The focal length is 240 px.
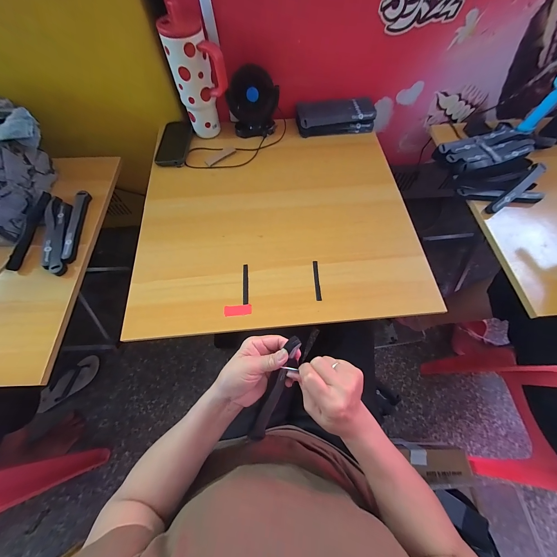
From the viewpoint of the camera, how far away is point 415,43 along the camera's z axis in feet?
1.818

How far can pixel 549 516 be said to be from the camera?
77.5 centimetres

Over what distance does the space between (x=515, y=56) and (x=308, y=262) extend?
758mm

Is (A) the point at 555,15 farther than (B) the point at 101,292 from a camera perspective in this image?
No

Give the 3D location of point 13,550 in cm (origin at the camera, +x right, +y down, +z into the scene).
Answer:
(-81.5, 83.6, 72.5)

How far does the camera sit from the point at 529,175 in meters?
0.581

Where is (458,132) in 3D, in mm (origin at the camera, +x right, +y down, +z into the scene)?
(545, -440, 714)

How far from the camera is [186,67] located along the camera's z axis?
1.645ft

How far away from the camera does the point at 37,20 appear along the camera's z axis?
0.543 metres

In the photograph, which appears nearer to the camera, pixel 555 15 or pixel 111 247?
pixel 555 15

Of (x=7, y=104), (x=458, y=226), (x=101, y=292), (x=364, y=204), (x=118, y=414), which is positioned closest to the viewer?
(x=364, y=204)

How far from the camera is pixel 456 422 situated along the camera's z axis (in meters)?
0.863

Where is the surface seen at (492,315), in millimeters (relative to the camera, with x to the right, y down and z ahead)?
(599, 103, 661)

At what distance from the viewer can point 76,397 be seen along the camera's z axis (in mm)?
878

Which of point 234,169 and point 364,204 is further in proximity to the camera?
point 234,169

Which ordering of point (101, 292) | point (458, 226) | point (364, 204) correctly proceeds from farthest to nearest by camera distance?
point (458, 226)
point (101, 292)
point (364, 204)

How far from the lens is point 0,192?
506mm

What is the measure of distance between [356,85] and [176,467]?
2.943ft

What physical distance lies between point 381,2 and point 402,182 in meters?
0.715

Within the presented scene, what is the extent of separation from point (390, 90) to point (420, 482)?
34.01 inches

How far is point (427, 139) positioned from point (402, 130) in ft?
0.316

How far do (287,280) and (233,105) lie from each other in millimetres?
483

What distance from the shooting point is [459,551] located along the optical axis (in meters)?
0.279
